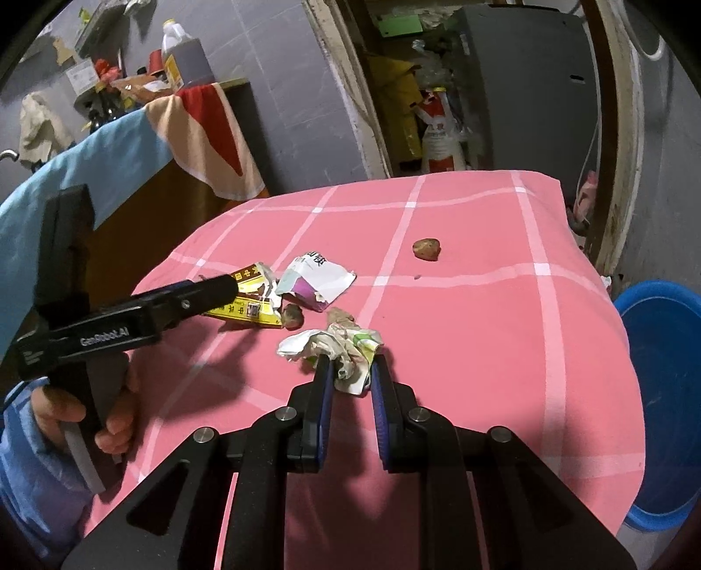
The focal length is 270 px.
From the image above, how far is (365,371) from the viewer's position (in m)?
0.122

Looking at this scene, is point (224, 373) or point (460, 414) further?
point (224, 373)

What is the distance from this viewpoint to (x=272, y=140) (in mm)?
594

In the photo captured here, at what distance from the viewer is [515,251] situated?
141mm

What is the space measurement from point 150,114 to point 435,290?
0.479 m

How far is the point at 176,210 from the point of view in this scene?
367mm

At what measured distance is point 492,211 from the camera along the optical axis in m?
0.181

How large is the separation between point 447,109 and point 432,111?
8.9cm

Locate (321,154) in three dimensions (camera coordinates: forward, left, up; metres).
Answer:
(0.606, 0.066, 0.341)

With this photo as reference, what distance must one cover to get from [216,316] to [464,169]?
1.543 metres

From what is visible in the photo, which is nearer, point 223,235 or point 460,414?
point 460,414

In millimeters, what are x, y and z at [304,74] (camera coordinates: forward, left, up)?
(454, 98, 489)

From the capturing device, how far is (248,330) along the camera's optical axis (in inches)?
7.27

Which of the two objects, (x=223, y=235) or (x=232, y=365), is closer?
(x=232, y=365)

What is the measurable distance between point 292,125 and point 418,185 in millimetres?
461

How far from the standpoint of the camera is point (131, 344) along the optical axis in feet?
0.302

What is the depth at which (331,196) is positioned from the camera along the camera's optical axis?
305 millimetres

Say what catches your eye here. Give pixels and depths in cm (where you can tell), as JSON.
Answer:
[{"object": "blue tub", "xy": [656, 394]}, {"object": "small brown nut", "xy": [425, 248], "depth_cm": 17.8}, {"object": "crumpled paper wad", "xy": [338, 344], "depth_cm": 12.0}]
